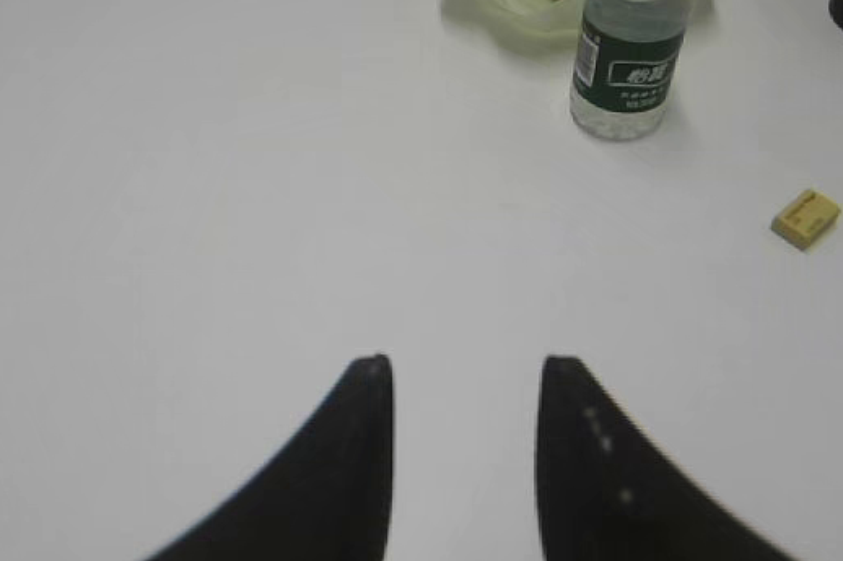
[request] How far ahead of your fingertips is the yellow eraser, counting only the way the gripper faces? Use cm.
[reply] 30.9 cm.
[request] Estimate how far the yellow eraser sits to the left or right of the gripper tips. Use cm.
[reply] 19.5 cm to the right.
